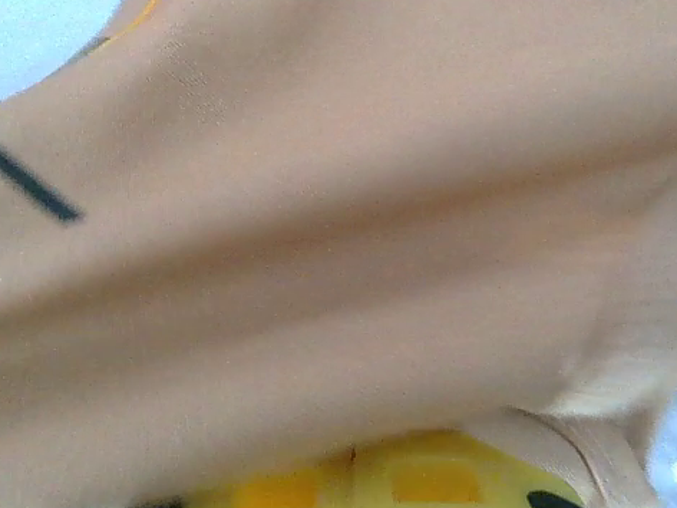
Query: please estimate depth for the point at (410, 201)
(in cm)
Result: approx. 9.3 cm
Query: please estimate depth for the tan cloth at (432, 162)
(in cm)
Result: approx. 9.5 cm
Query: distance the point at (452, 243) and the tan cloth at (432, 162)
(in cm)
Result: approx. 1.4 cm
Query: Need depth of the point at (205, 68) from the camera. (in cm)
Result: approx. 11.5 cm
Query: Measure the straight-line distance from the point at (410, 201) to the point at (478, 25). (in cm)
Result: approx. 5.0 cm
